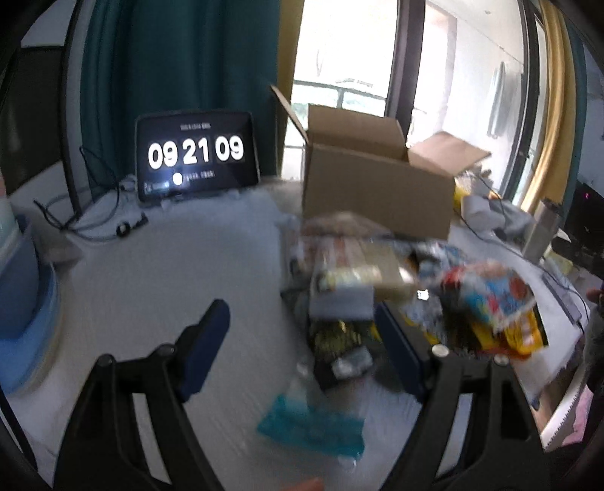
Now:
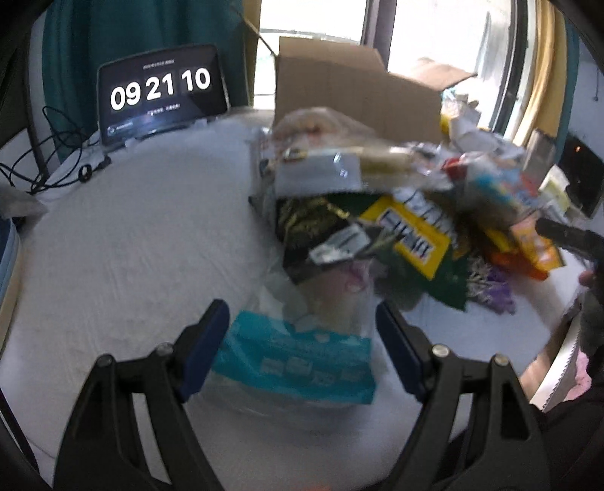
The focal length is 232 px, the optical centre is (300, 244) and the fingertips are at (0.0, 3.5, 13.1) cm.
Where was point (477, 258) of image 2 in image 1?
[462, 348]
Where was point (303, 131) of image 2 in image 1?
[330, 234]
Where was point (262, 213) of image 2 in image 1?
[294, 314]
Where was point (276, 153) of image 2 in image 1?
[304, 251]
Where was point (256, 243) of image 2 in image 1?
[288, 338]
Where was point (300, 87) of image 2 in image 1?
[329, 181]
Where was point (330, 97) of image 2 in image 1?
[354, 192]
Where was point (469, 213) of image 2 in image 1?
[459, 314]
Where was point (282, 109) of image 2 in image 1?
[311, 205]
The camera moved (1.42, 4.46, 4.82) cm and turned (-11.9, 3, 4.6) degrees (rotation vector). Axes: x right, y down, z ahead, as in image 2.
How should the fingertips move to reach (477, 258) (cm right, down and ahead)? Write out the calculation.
Same point in image 1: (462, 348)
Lens distortion: too large to triangulate
Depth ≈ 15.1 cm
Right of the camera ≈ 14.8 cm
Down from the camera ≈ 1.2 cm
Offset = (right, down, depth) - fingertips = (14.8, 1.2, 15.1) - (0.0, 3.5, 13.1) = (14.8, -2.3, 2.0) cm
Between the fingers? no
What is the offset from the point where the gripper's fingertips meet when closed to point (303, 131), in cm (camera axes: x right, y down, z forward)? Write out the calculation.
Same point in image 1: (330, 234)
Lens distortion: too large to triangulate
Depth ≈ 21.7 cm
Right of the camera ≈ 0.3 cm
Down from the camera ≈ -11.5 cm
Offset = (right, down, depth) - fingertips = (0.3, -11.5, 21.7) - (0.0, 3.5, 13.1) = (0.3, -15.0, 8.6) cm
Between the fingers? no
